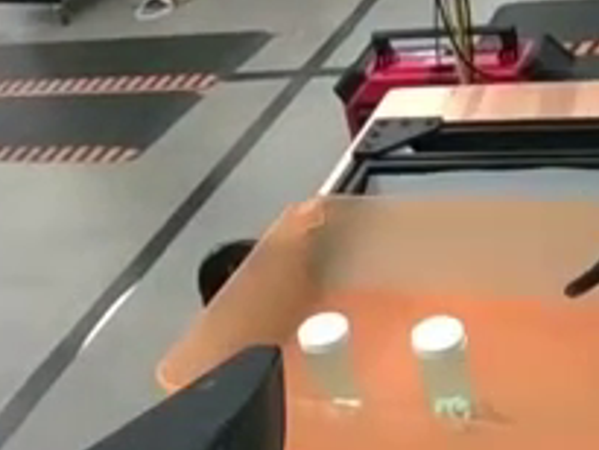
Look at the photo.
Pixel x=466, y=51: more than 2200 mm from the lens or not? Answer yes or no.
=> no
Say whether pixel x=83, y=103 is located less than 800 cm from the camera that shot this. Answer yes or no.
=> yes
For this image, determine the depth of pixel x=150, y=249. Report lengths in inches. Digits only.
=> 95.5
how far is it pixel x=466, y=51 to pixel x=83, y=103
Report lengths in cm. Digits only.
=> 229.7
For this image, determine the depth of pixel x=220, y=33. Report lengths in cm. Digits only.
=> 363.8
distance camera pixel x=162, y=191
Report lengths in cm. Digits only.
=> 267.3
